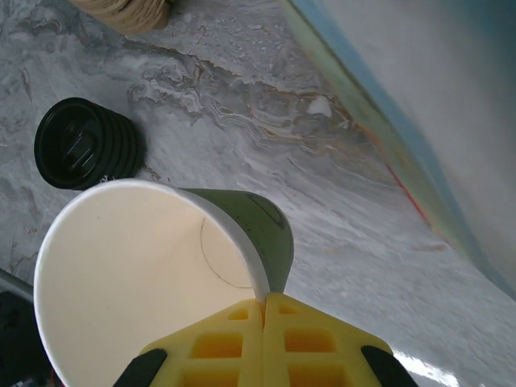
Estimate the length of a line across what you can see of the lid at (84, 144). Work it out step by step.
Actual span ≈ 10.2 cm
Opposite edges: (34, 144), (139, 144)
Apparent span = 139 − 34 = 105 px
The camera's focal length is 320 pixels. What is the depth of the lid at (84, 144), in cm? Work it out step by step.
Depth = focal length × actual span / apparent span = 320 × 10.2 / 105 = 31.1 cm
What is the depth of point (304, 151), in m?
0.29
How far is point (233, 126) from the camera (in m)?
0.31
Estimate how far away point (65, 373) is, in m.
0.11
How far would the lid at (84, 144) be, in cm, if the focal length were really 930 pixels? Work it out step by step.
Depth = focal length × actual span / apparent span = 930 × 10.2 / 105 = 90.3 cm
